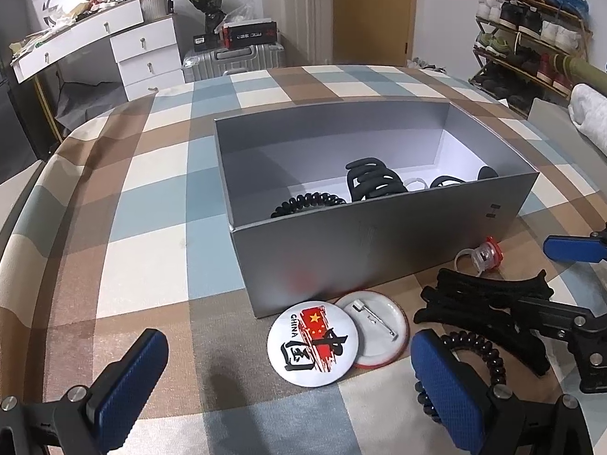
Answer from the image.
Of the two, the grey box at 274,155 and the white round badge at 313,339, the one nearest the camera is the white round badge.
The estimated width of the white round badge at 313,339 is 4.2cm.
